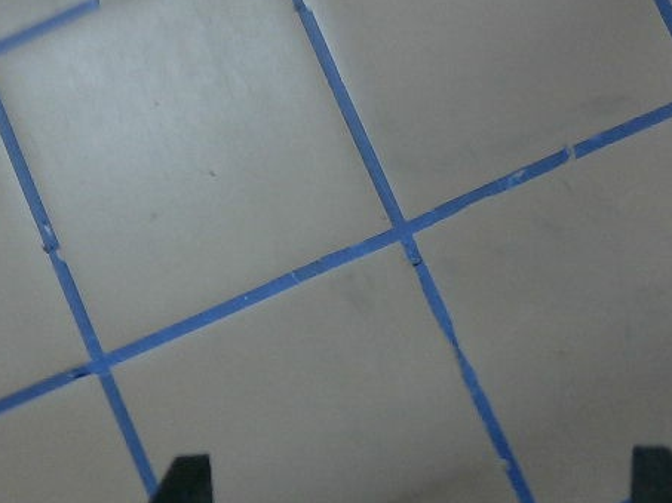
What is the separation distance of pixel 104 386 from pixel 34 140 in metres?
0.189

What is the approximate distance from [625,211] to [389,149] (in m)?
0.173

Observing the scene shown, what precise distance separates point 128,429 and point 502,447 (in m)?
0.267

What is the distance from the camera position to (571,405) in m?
0.481

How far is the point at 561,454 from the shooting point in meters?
0.482

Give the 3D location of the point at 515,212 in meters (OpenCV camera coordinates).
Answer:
(0.128, -0.027, 0.486)

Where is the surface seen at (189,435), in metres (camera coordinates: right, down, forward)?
(-0.105, 0.131, 0.506)

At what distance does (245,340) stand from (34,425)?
0.166 metres

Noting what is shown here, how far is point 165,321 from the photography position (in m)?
0.509

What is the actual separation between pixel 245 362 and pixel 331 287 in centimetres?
8.2

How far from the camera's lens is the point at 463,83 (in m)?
0.491

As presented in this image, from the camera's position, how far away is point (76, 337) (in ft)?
1.687

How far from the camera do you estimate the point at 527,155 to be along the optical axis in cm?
48.6

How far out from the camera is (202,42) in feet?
1.669

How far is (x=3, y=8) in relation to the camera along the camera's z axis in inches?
20.59

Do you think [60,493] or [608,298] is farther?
[60,493]

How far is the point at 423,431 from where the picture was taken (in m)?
0.491

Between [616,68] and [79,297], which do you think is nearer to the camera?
[616,68]

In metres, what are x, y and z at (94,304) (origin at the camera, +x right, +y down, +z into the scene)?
(-0.176, 0.039, 0.514)

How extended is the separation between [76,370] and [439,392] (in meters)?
0.263
